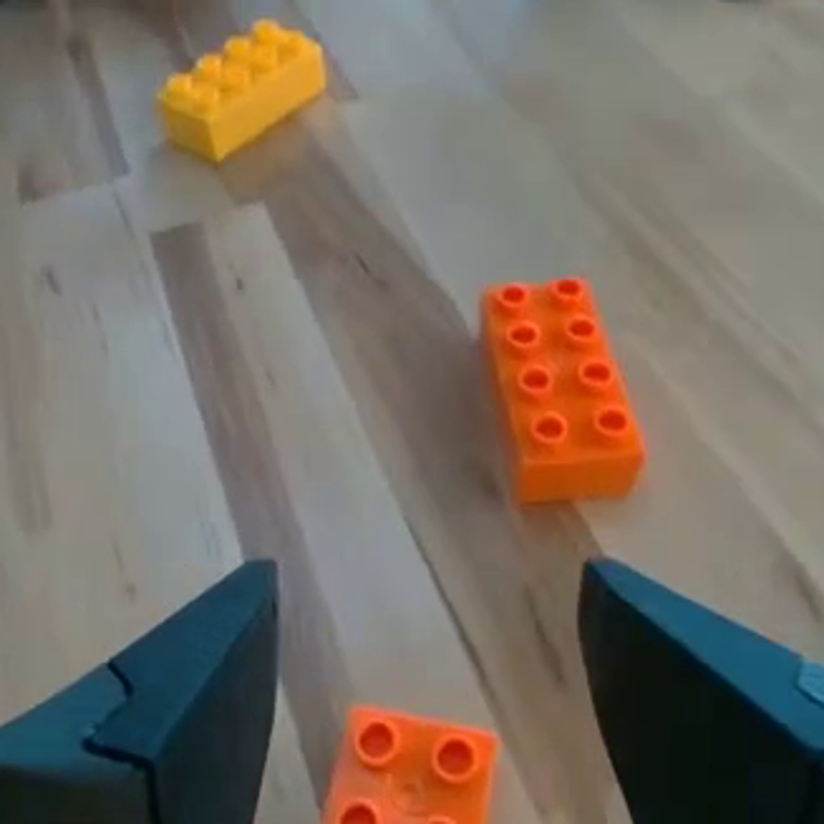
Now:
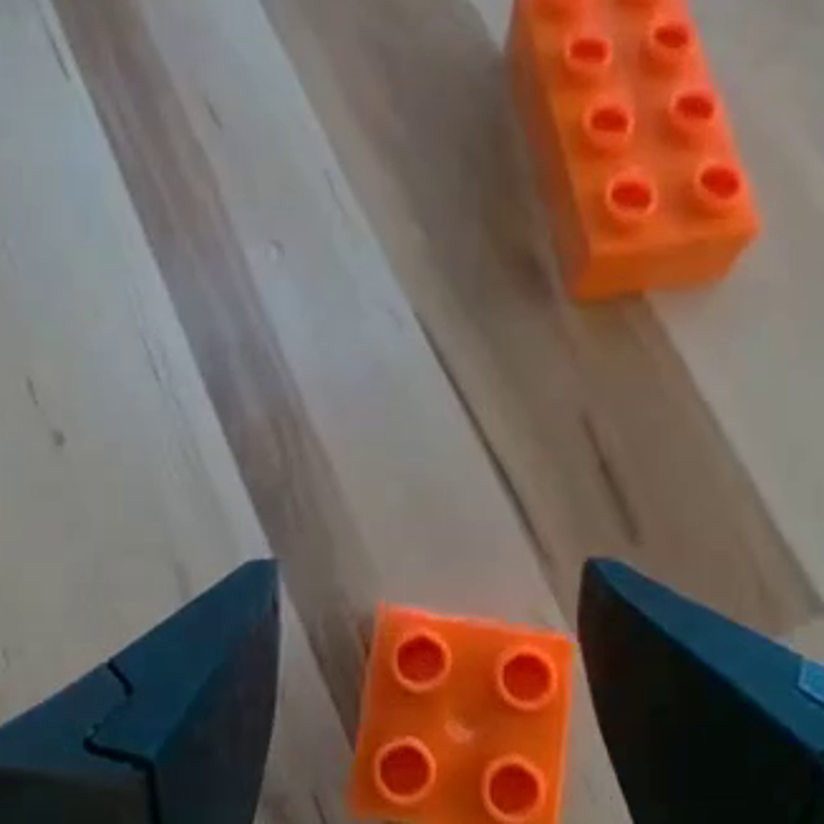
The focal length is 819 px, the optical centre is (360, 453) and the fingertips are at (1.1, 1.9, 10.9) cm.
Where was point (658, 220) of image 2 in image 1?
[568, 444]
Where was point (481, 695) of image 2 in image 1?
[420, 770]
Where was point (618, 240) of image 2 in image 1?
[539, 457]
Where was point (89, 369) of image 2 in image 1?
[160, 543]
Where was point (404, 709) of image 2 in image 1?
[361, 777]
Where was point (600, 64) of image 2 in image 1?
[530, 343]
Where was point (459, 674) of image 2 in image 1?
[404, 753]
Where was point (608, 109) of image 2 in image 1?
[535, 372]
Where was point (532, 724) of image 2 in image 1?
[458, 794]
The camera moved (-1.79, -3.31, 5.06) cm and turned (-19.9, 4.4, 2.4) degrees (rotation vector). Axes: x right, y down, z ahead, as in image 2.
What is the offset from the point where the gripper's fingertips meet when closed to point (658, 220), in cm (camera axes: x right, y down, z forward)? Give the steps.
In image 1: (568, 444)
Lens distortion: small
With the camera's turn undone = (568, 444) rotated by (19.9, -4.4, -2.4) degrees = (507, 141)
Disparity in x = 507 - 658 = -151 px
Pixels from centre = 507 - 360 = 147 px
Depth = (focal length * move right - pixels from centre * move ahead) / disparity = (819 * (-1.79) - 147 * 5.06) / (-151) = (-1466.01 - 743.82) / (-151) = -2209.83 / (-151) = 14.6 cm
Right of the camera = (x - centre x) * depth / focal length = (658 - 360) * 14.6 / 819 = 5.3 cm
Down from the camera = (y - centre y) * depth / focal length = (220 - 453) * 14.6 / 819 = -4.2 cm
Offset = (right, down, depth) - fingertips = (5.3, -4.2, 14.6) - (1.1, 1.9, 10.9) = (4.2, -6.1, 3.7) cm
If I closed now, would that point be between the fingertips? no
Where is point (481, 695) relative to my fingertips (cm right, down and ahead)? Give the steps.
In image 1: (420, 770)
Lens distortion: small
With the camera's turn undone = (420, 770) rotated by (19.9, -4.4, -2.4) degrees = (361, 469)
Disparity in y = 469 - 695 = -226 px
Pixels from centre = 469 - 453 = 16 px
Depth = (focal length * move down - pixels from centre * move ahead) / disparity = (819 * (-3.31) - 16 * 5.06) / (-226) = (-2710.89 - 80.96) / (-226) = -2791.85 / (-226) = 12.4 cm
Right of the camera = (x - centre x) * depth / focal length = (481 - 360) * 12.4 / 819 = 1.8 cm
Down from the camera = (y - centre y) * depth / focal length = (695 - 453) * 12.4 / 819 = 3.7 cm
Offset = (right, down, depth) - fingertips = (1.8, 3.7, 12.4) - (1.1, 1.9, 10.9) = (0.7, 1.8, 1.5) cm
If I closed now, would that point be between the fingertips? no
